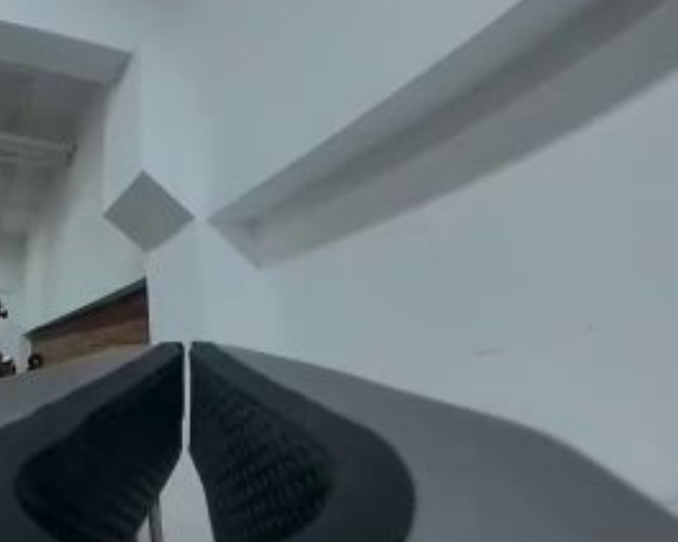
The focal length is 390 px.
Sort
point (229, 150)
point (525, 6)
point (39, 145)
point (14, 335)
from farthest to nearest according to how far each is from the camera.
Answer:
point (14, 335)
point (39, 145)
point (229, 150)
point (525, 6)

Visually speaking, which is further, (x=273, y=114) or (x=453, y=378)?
(x=273, y=114)

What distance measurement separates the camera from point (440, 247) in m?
0.826

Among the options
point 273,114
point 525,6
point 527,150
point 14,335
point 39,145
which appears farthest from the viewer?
point 14,335

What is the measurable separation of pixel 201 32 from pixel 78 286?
223.7cm

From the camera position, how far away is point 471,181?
0.774m

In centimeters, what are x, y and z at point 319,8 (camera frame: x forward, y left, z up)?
(79.2, 0.7, 60.1)

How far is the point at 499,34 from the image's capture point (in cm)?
59.3

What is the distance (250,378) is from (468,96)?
0.805 m

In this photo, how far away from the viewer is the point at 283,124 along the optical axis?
0.894 meters

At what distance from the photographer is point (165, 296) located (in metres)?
1.271

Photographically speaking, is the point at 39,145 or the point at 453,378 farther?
the point at 39,145

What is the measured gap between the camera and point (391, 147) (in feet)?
2.908

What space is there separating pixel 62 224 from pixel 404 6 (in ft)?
11.886

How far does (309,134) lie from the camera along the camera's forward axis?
2.746 ft

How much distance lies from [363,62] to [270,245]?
617 mm

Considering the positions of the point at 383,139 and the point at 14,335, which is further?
the point at 14,335

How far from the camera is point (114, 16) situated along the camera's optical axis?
44.86 inches

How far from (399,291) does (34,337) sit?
249.76 inches

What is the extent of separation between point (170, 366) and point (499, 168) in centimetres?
74.9

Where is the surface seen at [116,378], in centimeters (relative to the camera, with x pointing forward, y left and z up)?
(8.5, 5.0, -2.9)

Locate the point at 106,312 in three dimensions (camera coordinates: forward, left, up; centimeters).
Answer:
(246.3, 158.1, -37.3)

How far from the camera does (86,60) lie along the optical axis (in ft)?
3.693
